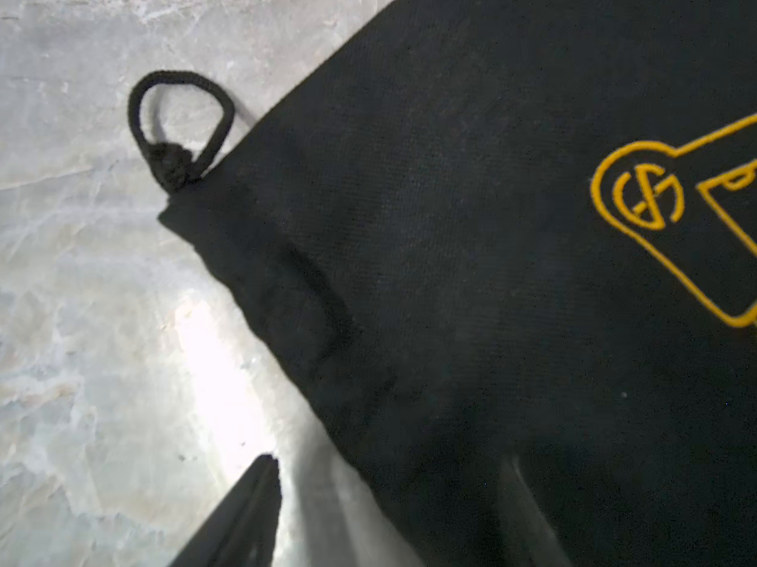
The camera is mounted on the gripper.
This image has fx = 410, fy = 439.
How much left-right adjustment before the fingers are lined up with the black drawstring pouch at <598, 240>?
Right: 5.3 cm.
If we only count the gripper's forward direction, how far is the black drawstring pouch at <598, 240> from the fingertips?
3.4 cm.
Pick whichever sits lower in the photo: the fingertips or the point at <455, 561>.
The point at <455, 561>.
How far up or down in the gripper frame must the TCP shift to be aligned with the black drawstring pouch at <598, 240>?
Up: 4.2 cm.
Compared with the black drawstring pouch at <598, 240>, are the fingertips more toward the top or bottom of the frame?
Bottom.
